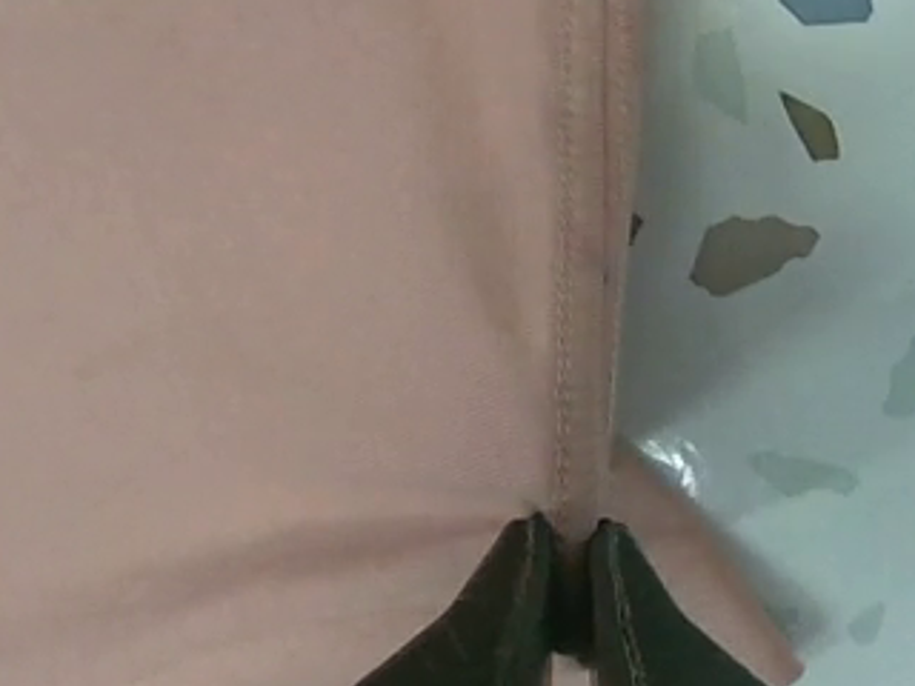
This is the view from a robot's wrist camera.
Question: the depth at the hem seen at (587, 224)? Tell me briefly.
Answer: I'd say 16.6 cm.

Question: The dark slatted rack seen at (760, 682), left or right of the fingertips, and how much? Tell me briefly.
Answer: I don't see a dark slatted rack.

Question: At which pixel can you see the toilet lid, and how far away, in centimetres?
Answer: I can't spot any toilet lid.

